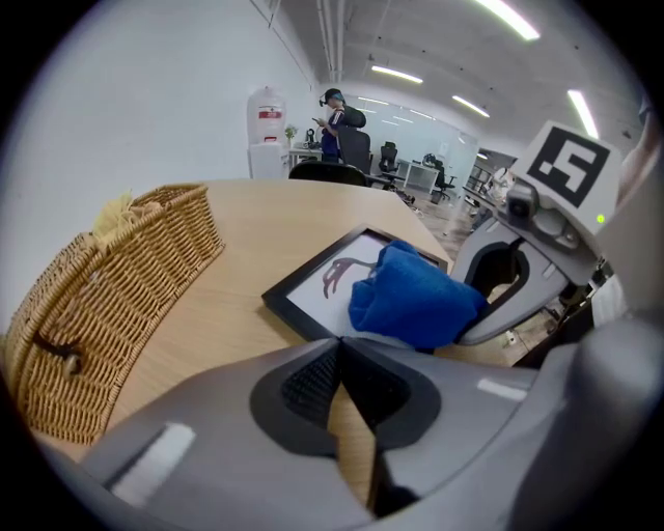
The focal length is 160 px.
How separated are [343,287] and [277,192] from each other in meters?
0.342

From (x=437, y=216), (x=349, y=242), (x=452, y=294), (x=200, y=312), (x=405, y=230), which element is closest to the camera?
(x=452, y=294)

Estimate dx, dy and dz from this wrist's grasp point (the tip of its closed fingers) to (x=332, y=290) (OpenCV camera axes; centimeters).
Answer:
(-0.8, -2.8, 4.6)

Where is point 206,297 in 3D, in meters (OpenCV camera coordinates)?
(-0.132, 0.033, 0.136)

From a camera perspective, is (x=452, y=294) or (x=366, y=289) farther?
(x=366, y=289)

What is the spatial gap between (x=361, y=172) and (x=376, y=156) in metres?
4.219

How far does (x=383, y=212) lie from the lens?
34.1 cm

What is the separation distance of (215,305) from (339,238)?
7.38 inches

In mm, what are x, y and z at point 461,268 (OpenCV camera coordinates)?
(120, 2, 123)

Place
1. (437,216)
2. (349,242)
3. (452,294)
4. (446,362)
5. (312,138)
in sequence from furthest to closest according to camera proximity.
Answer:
(312,138) → (437,216) → (349,242) → (452,294) → (446,362)

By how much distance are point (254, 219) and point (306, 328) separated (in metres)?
0.232

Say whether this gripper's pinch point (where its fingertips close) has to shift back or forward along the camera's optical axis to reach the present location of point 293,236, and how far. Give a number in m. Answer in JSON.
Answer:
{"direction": "forward", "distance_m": 0.121}

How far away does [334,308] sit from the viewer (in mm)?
141

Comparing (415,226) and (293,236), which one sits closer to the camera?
(293,236)

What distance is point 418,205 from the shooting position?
8.371 feet

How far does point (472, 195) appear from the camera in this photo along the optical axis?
5.290 ft

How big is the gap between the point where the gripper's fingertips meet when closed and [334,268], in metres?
0.087

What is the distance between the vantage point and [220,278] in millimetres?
157

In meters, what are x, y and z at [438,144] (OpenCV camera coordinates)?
(2.770, -3.191, 3.023)

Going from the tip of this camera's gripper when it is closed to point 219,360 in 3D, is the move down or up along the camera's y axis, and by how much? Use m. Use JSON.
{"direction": "down", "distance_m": 0.023}

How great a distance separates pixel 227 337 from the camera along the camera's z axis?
0.368 feet

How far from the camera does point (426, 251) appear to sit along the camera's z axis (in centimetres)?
24.3

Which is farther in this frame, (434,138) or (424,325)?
(434,138)

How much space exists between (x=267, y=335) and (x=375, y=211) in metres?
0.323

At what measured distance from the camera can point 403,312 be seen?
0.317ft

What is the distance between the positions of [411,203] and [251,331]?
2951 mm

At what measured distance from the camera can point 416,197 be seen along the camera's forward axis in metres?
2.971
